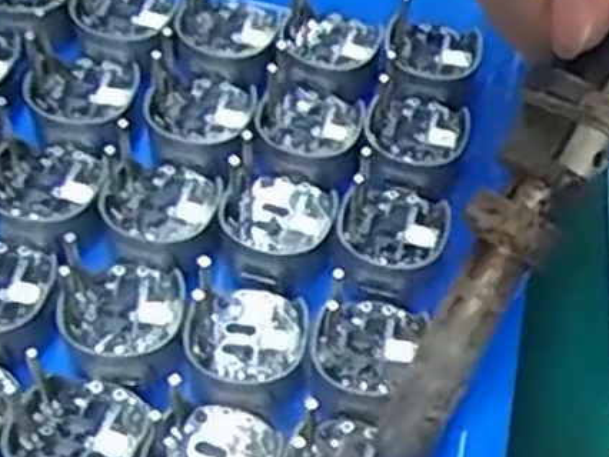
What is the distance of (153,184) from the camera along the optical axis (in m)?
0.251

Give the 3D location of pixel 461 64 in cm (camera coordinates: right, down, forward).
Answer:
(4.1, -4.3, 28.2)

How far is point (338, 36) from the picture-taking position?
0.286 metres

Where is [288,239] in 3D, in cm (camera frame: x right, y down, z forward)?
(-0.3, 0.3, 24.4)

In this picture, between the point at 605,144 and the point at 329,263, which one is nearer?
the point at 605,144

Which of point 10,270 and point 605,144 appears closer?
point 605,144

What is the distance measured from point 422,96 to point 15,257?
0.106 metres

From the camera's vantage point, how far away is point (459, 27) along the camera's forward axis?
0.939 ft

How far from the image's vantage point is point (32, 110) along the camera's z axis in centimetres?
26.0

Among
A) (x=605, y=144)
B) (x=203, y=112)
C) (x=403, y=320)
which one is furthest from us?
(x=203, y=112)

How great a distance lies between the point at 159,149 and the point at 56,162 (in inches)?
0.92

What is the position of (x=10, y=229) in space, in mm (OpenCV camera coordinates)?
(-63, 1, 240)

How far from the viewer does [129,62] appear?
0.275m

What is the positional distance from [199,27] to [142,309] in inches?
3.37

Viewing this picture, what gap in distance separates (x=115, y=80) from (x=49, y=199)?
0.128ft

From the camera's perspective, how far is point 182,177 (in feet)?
0.830

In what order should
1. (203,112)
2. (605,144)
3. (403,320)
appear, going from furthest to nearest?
1. (203,112)
2. (403,320)
3. (605,144)

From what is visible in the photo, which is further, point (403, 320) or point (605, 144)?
point (403, 320)

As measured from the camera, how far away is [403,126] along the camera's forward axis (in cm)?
26.8

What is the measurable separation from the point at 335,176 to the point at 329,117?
0.060ft

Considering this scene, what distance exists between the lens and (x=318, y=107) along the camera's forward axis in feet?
0.890

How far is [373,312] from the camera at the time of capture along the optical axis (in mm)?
233
